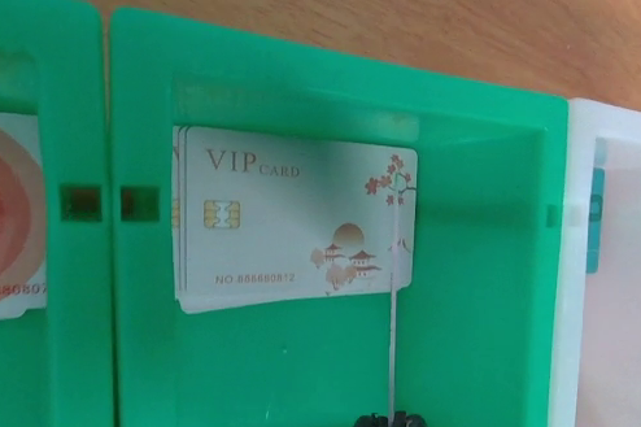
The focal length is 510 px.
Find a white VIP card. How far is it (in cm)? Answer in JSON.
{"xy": [11, 227], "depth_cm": 13.9}
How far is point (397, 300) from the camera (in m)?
0.214
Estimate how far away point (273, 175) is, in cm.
17.0
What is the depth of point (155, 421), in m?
0.100
